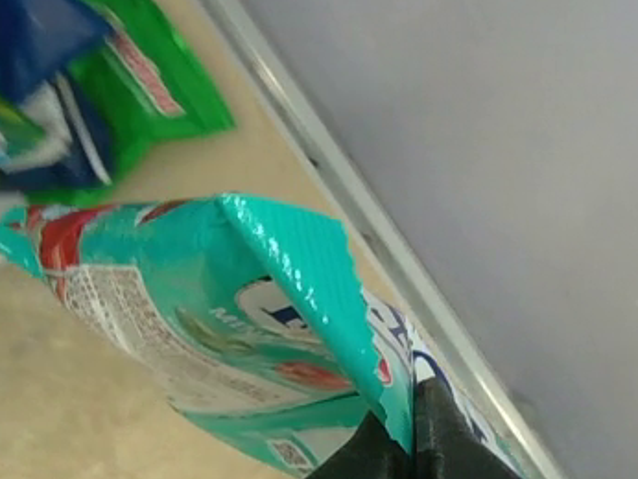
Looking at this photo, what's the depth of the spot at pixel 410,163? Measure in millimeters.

Approx. 362 millimetres

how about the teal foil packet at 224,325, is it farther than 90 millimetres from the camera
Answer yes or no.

Yes

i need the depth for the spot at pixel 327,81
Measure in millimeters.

Approx. 378 millimetres

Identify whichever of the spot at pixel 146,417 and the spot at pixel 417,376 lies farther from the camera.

The spot at pixel 146,417

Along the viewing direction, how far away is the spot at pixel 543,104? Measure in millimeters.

Approx. 283 millimetres

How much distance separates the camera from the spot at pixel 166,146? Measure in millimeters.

Approx. 330 millimetres

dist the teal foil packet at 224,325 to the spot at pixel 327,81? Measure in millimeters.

Approx. 270 millimetres

